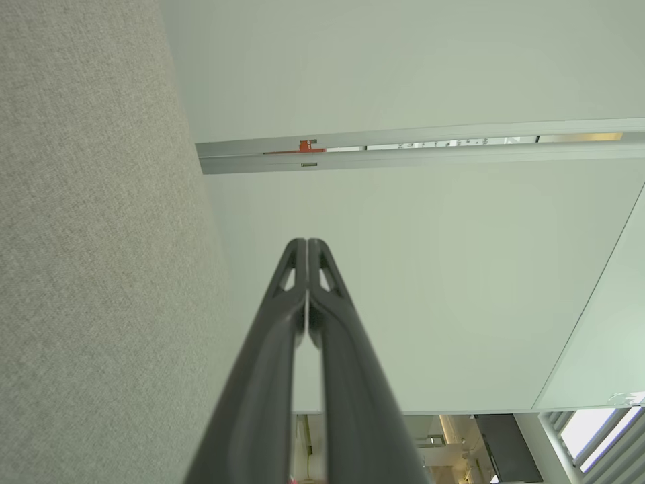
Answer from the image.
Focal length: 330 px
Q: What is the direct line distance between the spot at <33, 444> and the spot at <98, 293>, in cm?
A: about 8.4cm
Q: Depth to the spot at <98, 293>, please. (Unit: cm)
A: about 19.8cm
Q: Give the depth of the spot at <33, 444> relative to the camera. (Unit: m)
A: about 0.151m
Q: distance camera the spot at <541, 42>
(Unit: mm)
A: about 591mm
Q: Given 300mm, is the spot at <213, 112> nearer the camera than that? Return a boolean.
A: false
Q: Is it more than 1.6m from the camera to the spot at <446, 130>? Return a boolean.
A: false
